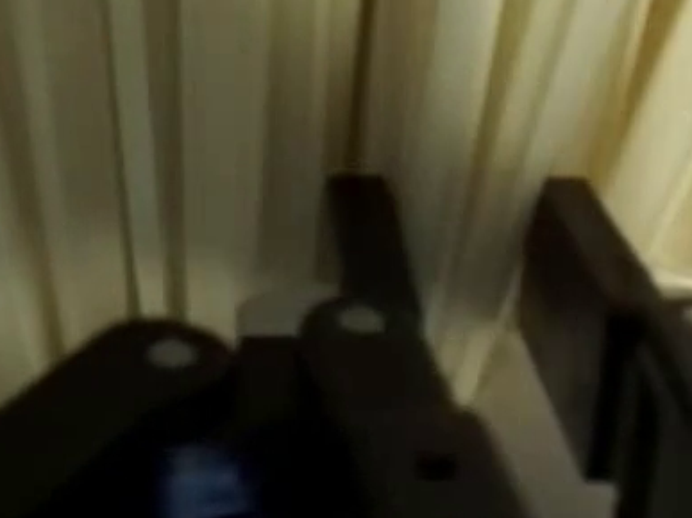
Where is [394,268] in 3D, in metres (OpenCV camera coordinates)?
(0.005, 0.001, 0.144)

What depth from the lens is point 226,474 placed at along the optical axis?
121 millimetres

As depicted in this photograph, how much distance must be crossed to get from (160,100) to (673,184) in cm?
6.7

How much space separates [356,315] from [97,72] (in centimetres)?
4.8

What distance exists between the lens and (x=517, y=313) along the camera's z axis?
0.596ft

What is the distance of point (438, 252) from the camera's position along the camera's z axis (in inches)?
6.73

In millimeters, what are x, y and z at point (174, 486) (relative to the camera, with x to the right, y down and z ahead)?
(-15, 20, 118)

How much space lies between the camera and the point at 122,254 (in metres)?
0.168

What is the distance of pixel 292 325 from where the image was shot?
0.172 metres

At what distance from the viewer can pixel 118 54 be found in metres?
0.153

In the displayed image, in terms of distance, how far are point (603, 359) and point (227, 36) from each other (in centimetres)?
5.6

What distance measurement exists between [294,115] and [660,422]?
5.9cm

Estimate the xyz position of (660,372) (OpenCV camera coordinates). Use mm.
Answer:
(29, 10, 127)

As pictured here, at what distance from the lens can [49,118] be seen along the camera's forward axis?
0.513 feet

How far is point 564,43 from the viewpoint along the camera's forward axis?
6.29 inches

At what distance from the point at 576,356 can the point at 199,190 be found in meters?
0.050

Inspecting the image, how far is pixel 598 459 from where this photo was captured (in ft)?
0.483
